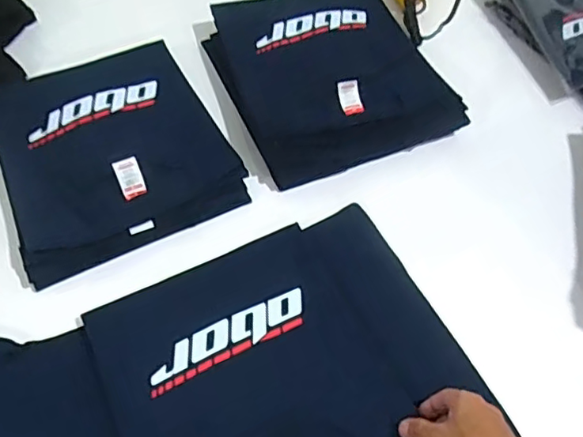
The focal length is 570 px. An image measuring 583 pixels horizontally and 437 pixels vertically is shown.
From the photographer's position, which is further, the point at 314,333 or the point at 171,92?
the point at 171,92

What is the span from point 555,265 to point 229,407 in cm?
46.4

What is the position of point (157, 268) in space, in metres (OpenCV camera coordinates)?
(-0.168, 0.062, 0.713)

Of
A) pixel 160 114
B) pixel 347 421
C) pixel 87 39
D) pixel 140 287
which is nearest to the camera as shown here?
pixel 347 421

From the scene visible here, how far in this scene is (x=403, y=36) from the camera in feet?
3.050

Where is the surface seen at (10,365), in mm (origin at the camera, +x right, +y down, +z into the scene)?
(-317, 166, 648)

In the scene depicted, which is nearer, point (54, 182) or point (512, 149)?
point (54, 182)

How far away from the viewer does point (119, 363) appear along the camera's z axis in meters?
0.652

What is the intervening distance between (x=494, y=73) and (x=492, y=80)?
0.021 metres

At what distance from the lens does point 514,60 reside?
0.987 metres

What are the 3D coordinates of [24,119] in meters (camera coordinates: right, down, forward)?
(-0.392, -0.145, 0.830)

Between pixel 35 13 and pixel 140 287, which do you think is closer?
pixel 140 287

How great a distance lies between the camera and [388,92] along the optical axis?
2.814ft

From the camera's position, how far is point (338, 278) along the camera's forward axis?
717 mm

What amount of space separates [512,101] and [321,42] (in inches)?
13.11

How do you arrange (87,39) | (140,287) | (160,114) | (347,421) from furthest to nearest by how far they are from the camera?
(87,39), (160,114), (140,287), (347,421)

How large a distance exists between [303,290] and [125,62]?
486 mm

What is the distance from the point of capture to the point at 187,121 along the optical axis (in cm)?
81.5

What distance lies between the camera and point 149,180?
74.4 centimetres

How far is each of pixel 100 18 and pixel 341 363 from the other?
749 millimetres

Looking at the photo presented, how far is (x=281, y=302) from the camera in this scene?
69.9cm

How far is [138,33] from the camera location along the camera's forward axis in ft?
3.262

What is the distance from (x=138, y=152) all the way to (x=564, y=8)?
728mm
